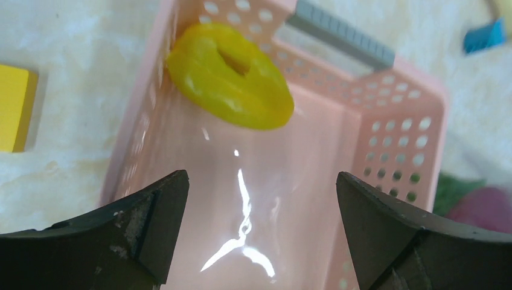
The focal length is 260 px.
> What's the horizontal offset of the yellow fruit near <232, 78> from the tool tip in this view? Tell me briefly.
Maybe 1.7 cm to the left.
